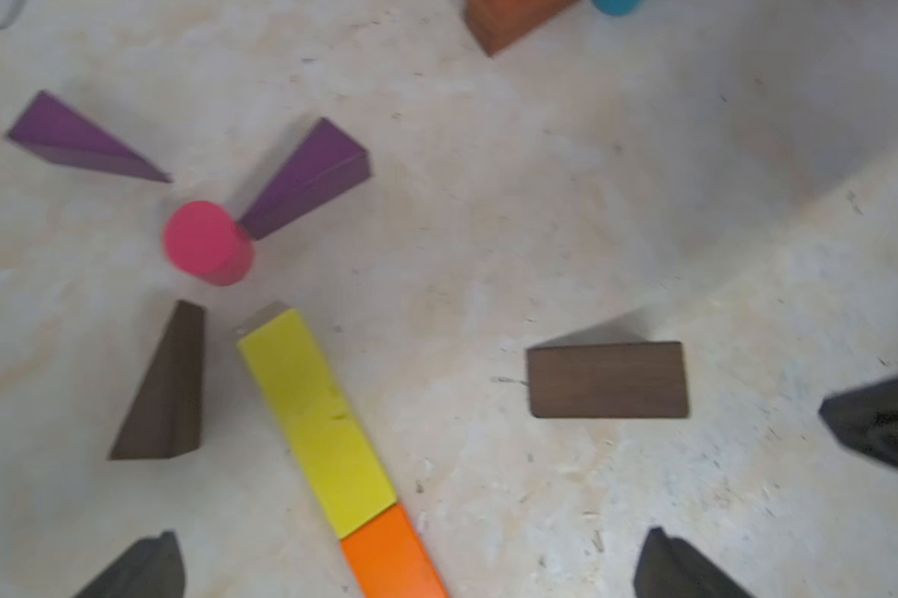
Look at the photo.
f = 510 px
Please indicate whether the gripper jaws are to the right or left of the yellow bar at (282, 357) in the image.
Answer:
right
With a reach of 30 centimeters from the fingertips, would the gripper be unable to touch the orange bar at (389, 562) without moving the arm? Answer yes or no.
Answer:
no
If the camera-carrying gripper advances 8 centimeters, do the fingertips stop short of the point even with the yellow bar at (282, 357)? Answer yes or no.
Answer:
yes
relative to the yellow bar at (282, 357), is the orange bar at (389, 562) down or up in the photo
Answer:
down
